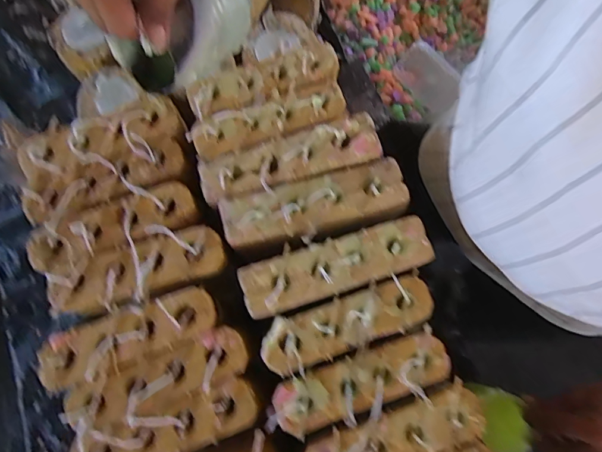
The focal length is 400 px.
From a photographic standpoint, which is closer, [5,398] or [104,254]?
[104,254]

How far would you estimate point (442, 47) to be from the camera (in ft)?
2.439

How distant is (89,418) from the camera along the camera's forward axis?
13.56 inches

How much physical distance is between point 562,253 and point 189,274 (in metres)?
0.305

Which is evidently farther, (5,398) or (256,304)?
(5,398)

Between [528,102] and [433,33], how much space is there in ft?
1.934

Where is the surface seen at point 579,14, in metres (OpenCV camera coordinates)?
(0.135, -0.102, 0.193)

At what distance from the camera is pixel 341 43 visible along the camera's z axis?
71.4cm

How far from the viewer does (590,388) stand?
0.420 meters

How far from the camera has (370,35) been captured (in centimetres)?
72.3

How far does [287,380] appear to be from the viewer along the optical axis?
1.177 ft

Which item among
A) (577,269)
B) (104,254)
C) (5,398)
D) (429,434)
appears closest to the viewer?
(577,269)

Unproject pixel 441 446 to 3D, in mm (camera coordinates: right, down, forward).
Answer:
(122, 191, 344)

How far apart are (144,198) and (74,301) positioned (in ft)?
0.374

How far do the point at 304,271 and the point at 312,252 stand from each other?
0.020m

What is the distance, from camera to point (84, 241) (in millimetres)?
377

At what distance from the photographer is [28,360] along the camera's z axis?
1.762 ft

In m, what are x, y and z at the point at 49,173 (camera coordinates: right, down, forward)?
(-0.250, -0.052, 0.396)

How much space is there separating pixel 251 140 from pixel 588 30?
28.5 centimetres

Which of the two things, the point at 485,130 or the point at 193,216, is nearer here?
the point at 485,130

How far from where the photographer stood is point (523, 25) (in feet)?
0.744

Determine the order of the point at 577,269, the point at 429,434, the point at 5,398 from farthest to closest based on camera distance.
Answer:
the point at 5,398 → the point at 429,434 → the point at 577,269

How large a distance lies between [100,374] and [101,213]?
5.91 inches
